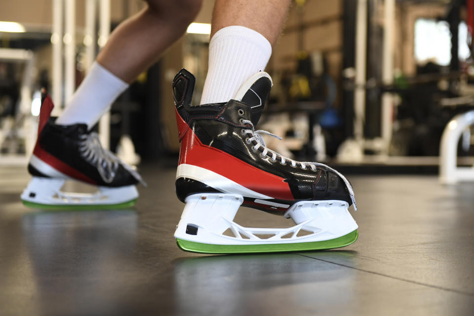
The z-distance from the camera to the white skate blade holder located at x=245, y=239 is 1.19 m.
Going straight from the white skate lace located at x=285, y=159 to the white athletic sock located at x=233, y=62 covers 0.18 m.
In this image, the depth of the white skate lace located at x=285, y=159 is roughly 1.25 m.
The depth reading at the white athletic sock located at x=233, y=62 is 1.27 m.
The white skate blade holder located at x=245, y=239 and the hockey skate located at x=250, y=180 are 0.09 m apart.
